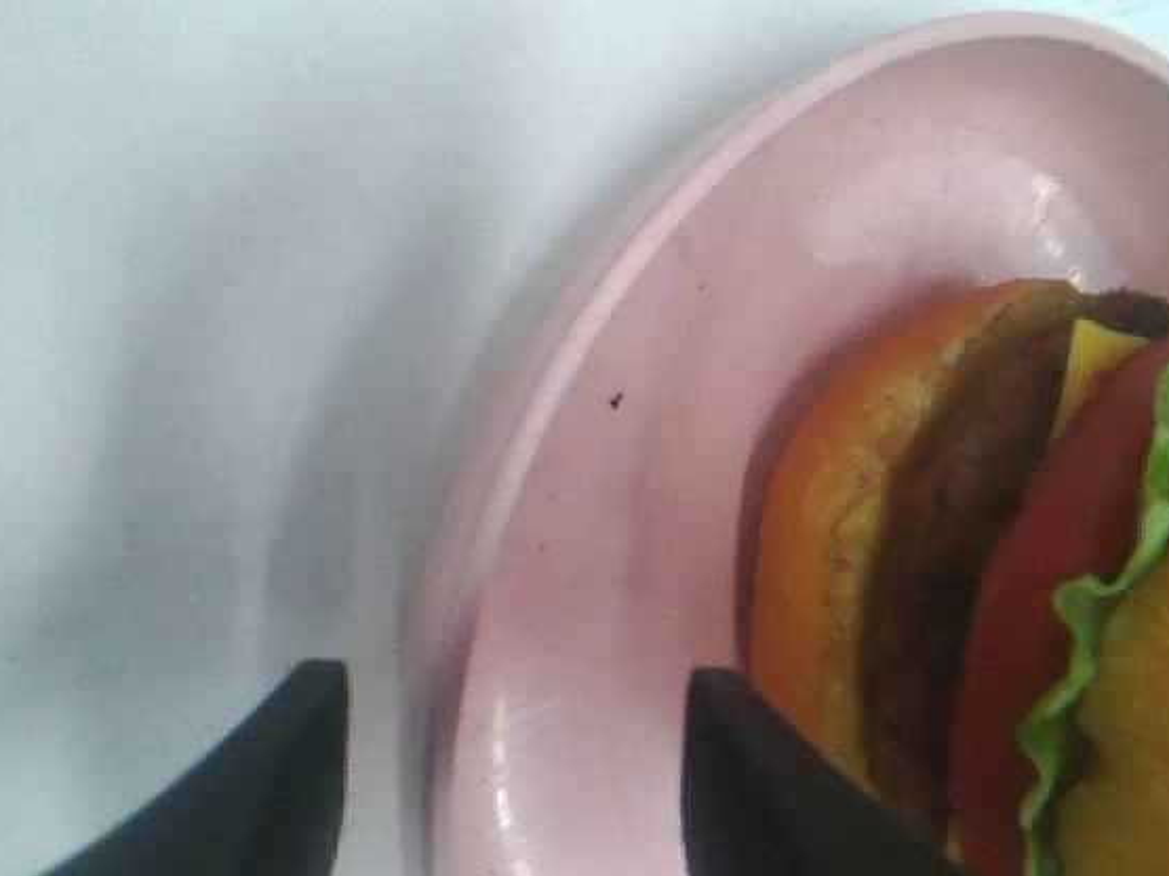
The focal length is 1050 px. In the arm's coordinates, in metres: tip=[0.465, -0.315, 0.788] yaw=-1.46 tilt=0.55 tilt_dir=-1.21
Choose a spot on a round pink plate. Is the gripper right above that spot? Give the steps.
Round pink plate: pixel (590, 634)
Where the gripper would land: (445, 672)
Gap right in the picture ≈ 0.024 m
Gap up in the picture ≈ -0.001 m
Picture right, in the arm's axes = (cos(yaw), sin(yaw)) = (cos(-1.46), sin(-1.46)) = (0.111, -0.994)
Picture up, in the arm's axes = (-sin(yaw), cos(yaw)) = (0.994, 0.111)
Move = gap right * picture right + gap up * picture up = 0.024 * (0.111, -0.994) + (-0.001) * (0.994, 0.111) = (0.002, -0.024) m
New position = tip + move = (0.465, -0.315) + (0.002, -0.024) = (0.467, -0.339) m
Length of the move = sqrt(0.002^2 + (-0.024)^2) = 0.024 m
Lined up (within 0.02 m)? 0.024 >= 0.02, so no
